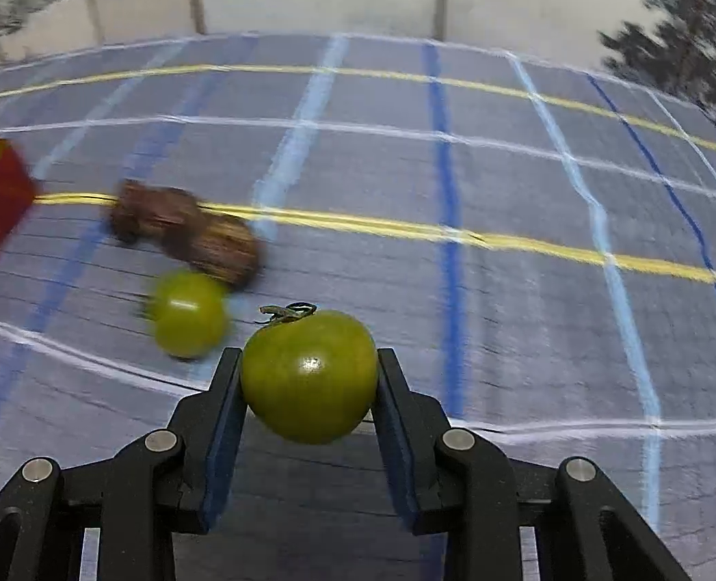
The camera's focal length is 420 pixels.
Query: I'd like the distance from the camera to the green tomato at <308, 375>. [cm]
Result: It's about 9.8 centimeters away.
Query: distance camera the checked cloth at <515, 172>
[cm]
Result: Approximately 26.8 centimeters.
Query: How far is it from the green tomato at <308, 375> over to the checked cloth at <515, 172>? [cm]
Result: Close to 23.2 centimeters.
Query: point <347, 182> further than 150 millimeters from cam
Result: Yes.
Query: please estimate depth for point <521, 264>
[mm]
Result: That's 216 millimeters.
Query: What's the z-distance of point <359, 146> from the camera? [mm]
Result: 278 millimeters from the camera.
